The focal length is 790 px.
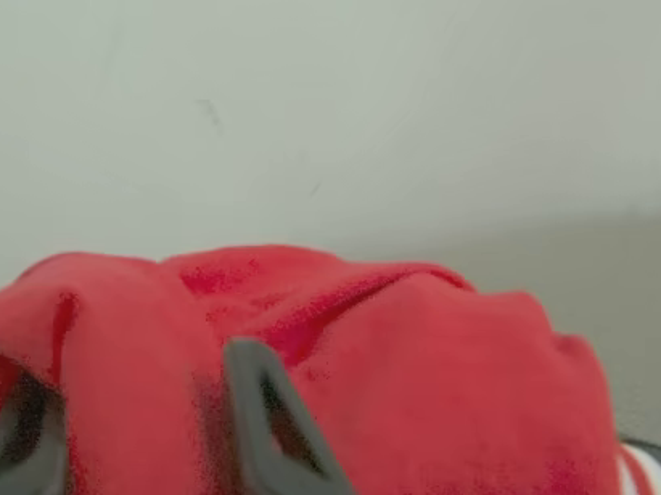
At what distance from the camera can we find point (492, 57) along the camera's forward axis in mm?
932

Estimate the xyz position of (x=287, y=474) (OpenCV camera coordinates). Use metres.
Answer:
(-0.004, 0.023, 0.079)

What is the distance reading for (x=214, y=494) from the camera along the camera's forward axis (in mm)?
86

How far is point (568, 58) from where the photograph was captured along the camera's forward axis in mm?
1032

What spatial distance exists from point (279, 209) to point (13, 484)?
0.743m

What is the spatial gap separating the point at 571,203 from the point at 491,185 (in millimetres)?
216

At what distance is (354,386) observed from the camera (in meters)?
0.116

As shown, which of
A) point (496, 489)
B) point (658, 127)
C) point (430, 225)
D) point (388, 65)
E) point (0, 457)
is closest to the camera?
point (0, 457)

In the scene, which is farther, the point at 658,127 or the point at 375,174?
the point at 658,127

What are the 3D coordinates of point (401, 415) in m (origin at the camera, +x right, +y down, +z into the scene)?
(0.009, 0.023, 0.111)

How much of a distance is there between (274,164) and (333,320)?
657 millimetres

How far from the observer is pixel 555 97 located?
3.470 ft

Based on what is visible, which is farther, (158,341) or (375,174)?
(375,174)

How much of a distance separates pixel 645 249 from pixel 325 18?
418 mm

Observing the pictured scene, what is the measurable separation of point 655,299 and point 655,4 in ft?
1.554

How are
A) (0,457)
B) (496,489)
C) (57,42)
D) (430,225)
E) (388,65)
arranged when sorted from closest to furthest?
(0,457), (496,489), (57,42), (388,65), (430,225)

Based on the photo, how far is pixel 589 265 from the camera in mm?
820

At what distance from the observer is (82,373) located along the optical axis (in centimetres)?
8.5

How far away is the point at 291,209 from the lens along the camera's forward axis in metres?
0.826

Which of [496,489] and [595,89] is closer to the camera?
[496,489]

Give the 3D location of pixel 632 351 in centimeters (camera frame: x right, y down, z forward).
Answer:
(22.9, 8.3, 67.7)

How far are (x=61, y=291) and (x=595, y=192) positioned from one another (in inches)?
48.86

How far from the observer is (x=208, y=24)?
2.128ft
